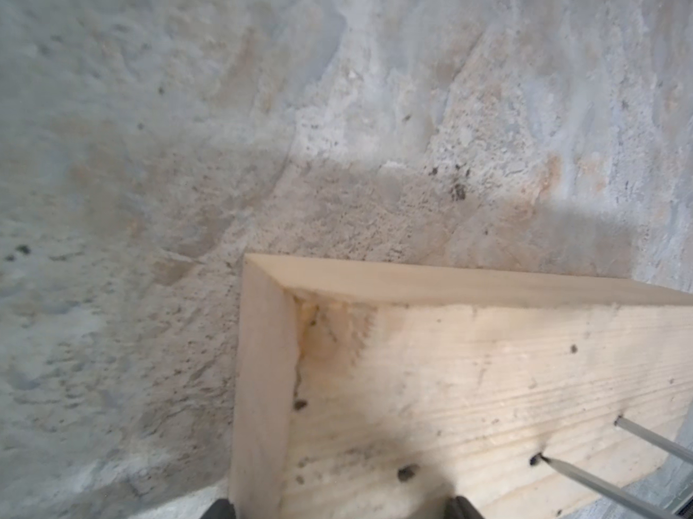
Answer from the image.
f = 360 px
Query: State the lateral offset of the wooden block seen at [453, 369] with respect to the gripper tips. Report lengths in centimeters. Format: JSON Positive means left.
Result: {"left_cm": -2.4}
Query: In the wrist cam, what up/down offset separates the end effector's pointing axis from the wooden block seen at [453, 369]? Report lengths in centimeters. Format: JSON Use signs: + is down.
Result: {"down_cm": -4.3}
